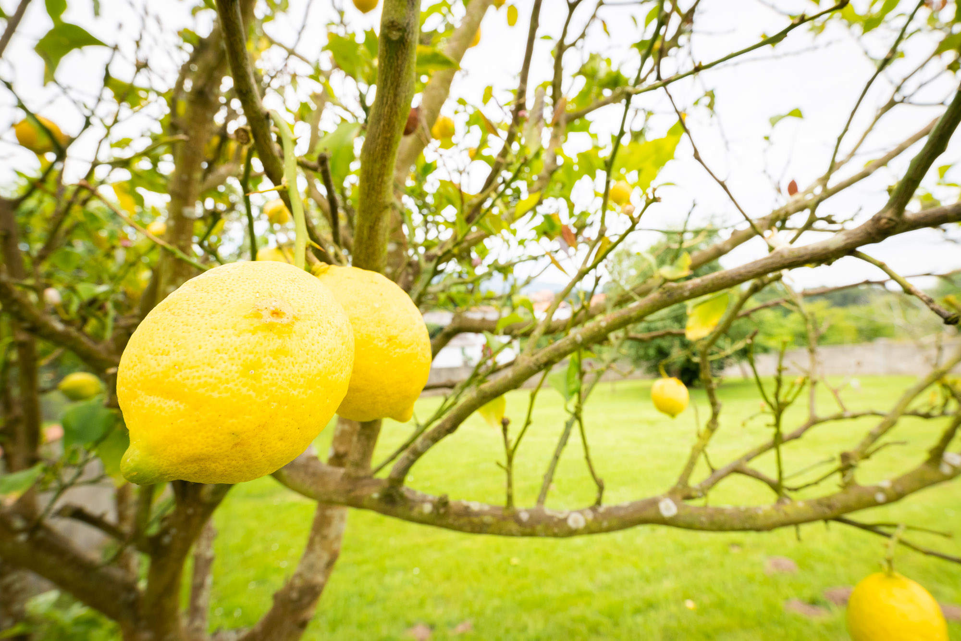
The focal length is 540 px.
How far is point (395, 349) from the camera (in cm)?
25.8
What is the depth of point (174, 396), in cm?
18.4
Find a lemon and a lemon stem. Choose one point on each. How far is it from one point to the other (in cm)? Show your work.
Lemon: at (232, 375), depth: about 18.7 cm
Lemon stem: at (293, 188), depth: about 23.4 cm
Offset in the image plane: about 7.6 cm
Depth offset = 23.4 - 18.7 = 4.7 cm
Straight-line distance = sqrt(offset in the image plane^2 + depth offset^2) = sqrt(7.6^2 + 4.7^2) = 8.9 cm
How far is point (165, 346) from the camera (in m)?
0.188
